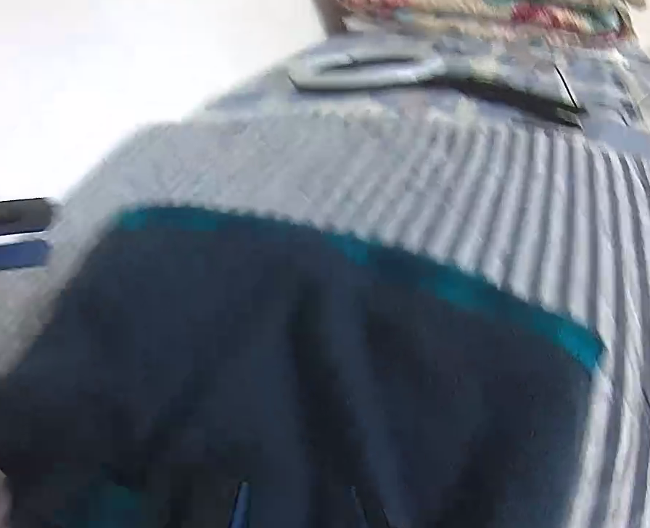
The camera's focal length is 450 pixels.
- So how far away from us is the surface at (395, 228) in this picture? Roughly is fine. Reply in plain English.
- Somewhere near 39 centimeters.
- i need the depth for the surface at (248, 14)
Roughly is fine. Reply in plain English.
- It's 89 centimeters away.
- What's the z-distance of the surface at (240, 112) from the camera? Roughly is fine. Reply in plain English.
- It's 69 centimeters away.
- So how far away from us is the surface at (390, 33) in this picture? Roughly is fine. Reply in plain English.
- Around 103 centimeters.
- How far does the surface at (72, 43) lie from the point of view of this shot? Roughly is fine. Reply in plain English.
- 57 centimeters.
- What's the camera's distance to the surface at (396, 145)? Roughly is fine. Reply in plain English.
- Close to 51 centimeters.
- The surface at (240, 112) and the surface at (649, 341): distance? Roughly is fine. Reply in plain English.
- Straight line: 63 centimeters.
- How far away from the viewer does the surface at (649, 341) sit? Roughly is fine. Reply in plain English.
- It's about 25 centimeters away.
